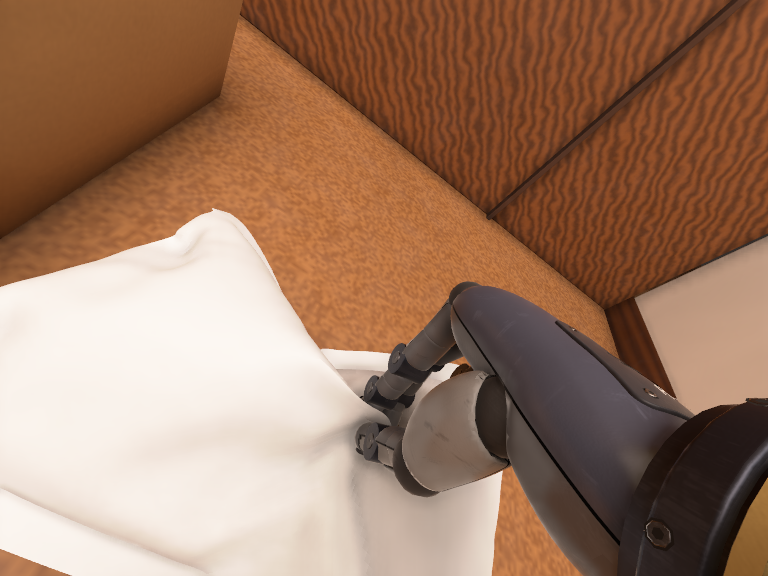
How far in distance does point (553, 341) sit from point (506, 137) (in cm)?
62.4

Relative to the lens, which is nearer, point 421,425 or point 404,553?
point 421,425

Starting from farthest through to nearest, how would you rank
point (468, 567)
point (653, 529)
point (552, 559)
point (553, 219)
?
point (553, 219)
point (552, 559)
point (468, 567)
point (653, 529)

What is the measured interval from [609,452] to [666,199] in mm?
765

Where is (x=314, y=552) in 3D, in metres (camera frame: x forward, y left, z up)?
(0.149, 0.031, -0.118)

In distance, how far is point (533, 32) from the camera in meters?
0.51

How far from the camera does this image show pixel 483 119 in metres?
0.60

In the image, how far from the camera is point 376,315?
394mm

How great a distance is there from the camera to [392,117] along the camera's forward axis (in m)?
0.64

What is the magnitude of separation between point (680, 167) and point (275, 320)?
2.433 feet

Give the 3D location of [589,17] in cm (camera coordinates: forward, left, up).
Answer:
(48.1, -29.7, 39.1)

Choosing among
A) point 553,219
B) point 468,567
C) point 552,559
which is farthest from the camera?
point 553,219

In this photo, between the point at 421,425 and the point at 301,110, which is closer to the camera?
the point at 421,425

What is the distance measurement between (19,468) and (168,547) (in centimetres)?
6.3

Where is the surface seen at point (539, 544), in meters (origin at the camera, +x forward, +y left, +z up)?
(0.354, -0.165, -0.272)

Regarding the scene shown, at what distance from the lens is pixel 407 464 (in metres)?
0.12

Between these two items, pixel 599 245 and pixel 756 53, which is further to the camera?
pixel 599 245

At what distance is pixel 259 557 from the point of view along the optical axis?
153mm

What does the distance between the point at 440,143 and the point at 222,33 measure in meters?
0.41

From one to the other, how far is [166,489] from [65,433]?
0.145 feet

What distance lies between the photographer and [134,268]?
0.553 feet

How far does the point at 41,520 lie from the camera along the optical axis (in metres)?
0.13

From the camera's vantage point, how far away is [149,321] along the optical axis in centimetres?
14.8
